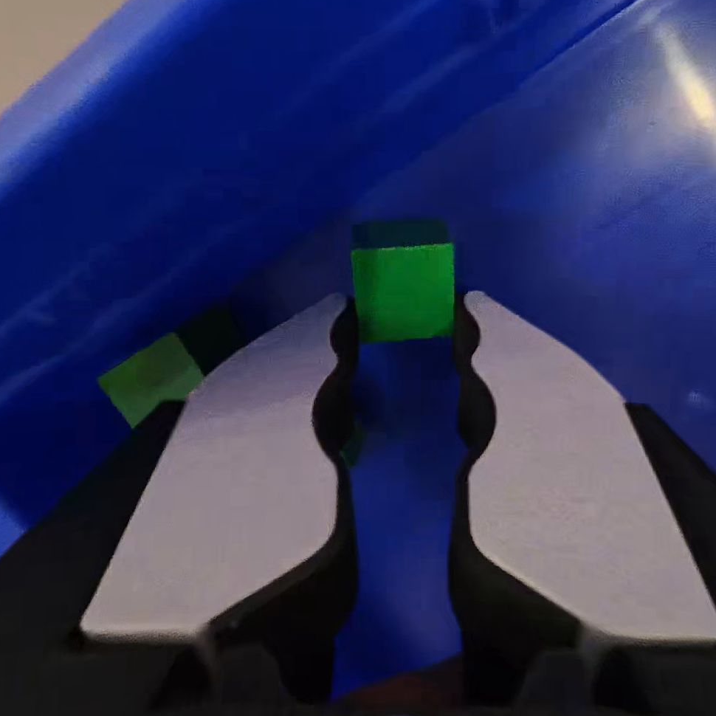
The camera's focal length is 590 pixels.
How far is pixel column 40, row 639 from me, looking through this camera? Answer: About 6.5 cm
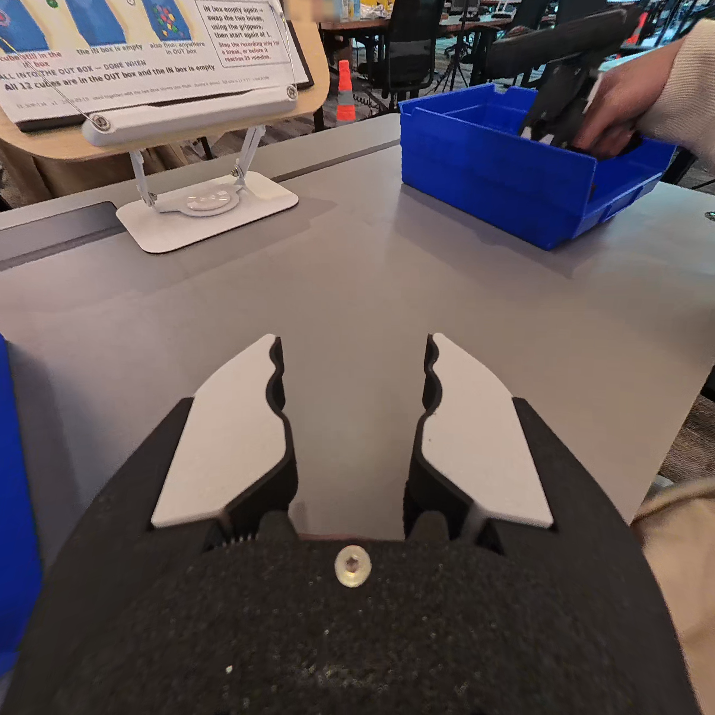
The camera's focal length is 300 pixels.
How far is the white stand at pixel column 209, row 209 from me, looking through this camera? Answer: About 42.2 cm
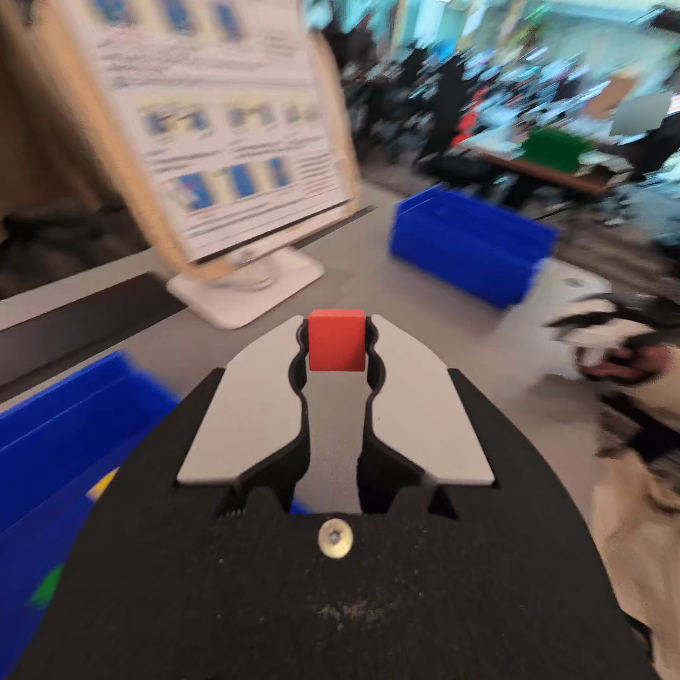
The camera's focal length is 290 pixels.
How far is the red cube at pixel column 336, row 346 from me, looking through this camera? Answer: About 12.4 cm
